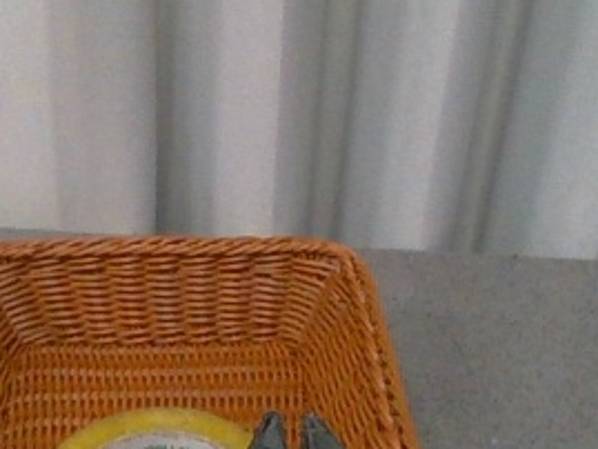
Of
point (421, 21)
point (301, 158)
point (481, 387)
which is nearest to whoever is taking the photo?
point (481, 387)

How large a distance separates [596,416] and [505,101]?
0.25 m

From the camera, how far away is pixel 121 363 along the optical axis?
1.718ft

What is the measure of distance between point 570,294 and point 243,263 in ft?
0.84

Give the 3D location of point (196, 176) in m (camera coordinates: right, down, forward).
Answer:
(-0.080, -0.037, 0.688)

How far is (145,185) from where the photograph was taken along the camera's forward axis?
676 mm

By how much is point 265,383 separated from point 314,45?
0.25 metres

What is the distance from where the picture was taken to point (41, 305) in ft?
1.74

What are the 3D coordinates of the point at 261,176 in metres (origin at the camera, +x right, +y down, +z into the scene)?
(-0.029, -0.036, 0.666)

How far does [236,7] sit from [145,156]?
135mm

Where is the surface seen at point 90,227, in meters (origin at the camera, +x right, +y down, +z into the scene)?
(-0.164, 0.003, 0.683)

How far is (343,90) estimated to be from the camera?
673mm

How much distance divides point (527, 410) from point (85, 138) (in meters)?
0.35

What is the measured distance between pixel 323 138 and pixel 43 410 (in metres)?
0.31

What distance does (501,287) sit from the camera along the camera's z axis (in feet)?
2.17

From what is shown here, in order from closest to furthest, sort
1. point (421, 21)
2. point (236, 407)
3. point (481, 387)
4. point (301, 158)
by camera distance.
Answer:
point (236, 407) → point (481, 387) → point (421, 21) → point (301, 158)

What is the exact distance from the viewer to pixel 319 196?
2.324 ft

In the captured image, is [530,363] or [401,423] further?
[530,363]

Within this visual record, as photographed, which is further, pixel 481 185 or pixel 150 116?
pixel 481 185

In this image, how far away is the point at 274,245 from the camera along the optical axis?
546mm

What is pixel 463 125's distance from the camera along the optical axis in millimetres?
656

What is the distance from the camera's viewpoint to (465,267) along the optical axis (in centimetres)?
68.4
